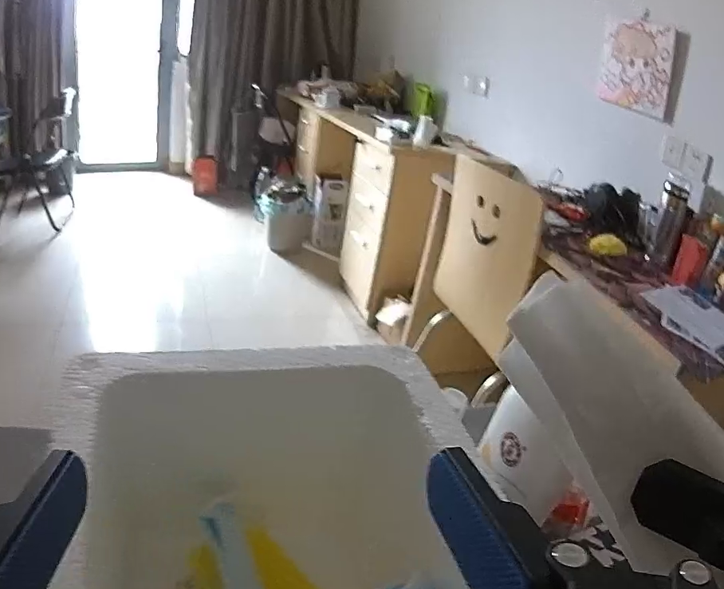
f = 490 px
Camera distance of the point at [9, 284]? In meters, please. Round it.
about 1.75 meters
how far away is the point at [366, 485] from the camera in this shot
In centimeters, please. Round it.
about 26 centimeters
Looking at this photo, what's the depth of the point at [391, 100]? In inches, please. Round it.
about 104 inches
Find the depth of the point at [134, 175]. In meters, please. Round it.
about 3.27 meters
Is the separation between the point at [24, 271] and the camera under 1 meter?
no
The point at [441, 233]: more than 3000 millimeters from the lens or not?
no
